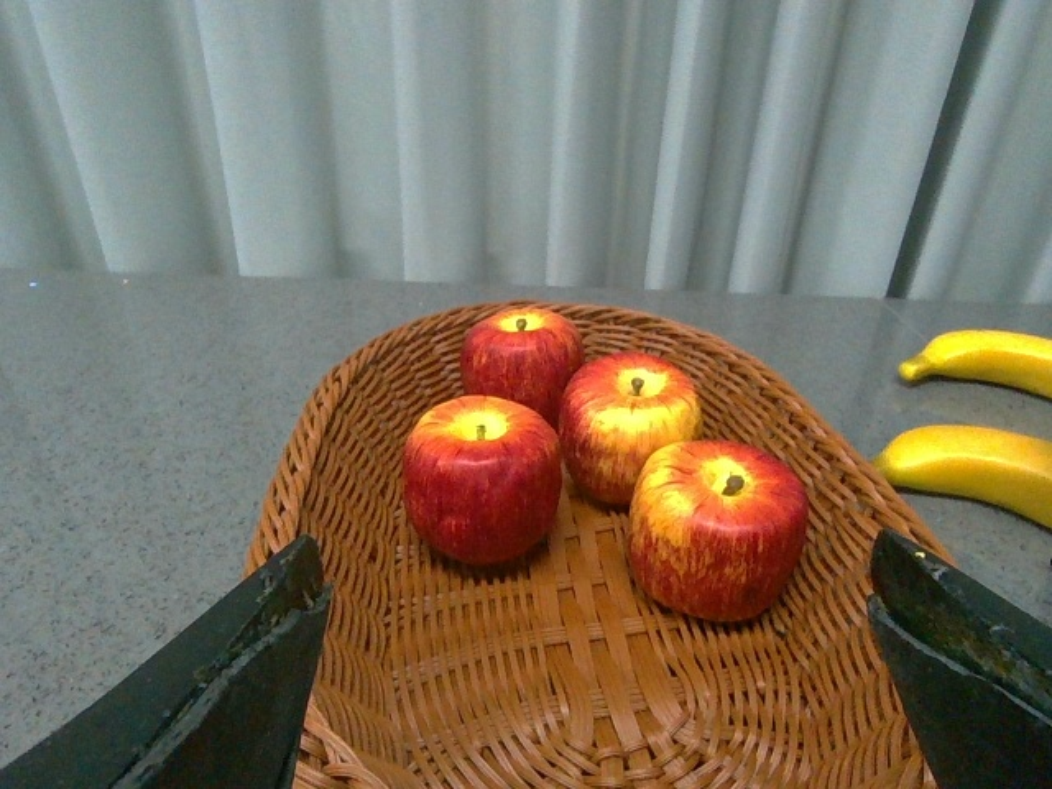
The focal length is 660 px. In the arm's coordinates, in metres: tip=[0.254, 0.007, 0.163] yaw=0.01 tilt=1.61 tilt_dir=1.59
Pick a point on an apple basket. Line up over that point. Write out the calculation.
Apple basket: at (535, 673)
Spot straight below the gripper: below the image
Gap right in the image ≈ -0.001 m
Gap up in the image ≈ 0.092 m
Image right, in the arm's axes = (cos(yaw), sin(yaw)) = (cos(0.01), sin(0.01)) = (1.000, 0.010)
Image up, in the arm's axes = (-sin(yaw), cos(yaw)) = (-0.010, 1.000)
Move = gap right × image right + gap up × image up = -0.001 × (1.000, 0.010) + 0.092 × (-0.010, 1.000) = (-0.002, 0.092) m
Goal = tip + move = (0.254, 0.007) + (-0.002, 0.092) = (0.252, 0.099) m
Length of the move = √((-0.002)² + 0.092²) = 0.092 m
Lined up already (within 0.02 m)? 0.092 ≥ 0.02, so no
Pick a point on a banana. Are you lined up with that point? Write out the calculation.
Banana: at (983, 464)
Spot straight below the gripper: below the image
Gap right in the image ≈ 0.242 m
Gap up in the image ≈ 0.217 m
Image right, in the arm's axes = (cos(yaw), sin(yaw)) = (cos(0.01), sin(0.01)) = (1.000, 0.010)
Image up, in the arm's axes = (-sin(yaw), cos(yaw)) = (-0.010, 1.000)
Move = gap right × image right + gap up × image up = 0.242 × (1.000, 0.010) + 0.217 × (-0.010, 1.000) = (0.240, 0.219) m
Goal = tip + move = (0.254, 0.007) + (0.240, 0.219) = (0.494, 0.226) m
Length of the move = √(0.240² + 0.219²) = 0.325 m
Lined up (within 0.02 m)? 0.325 ≥ 0.02, so no
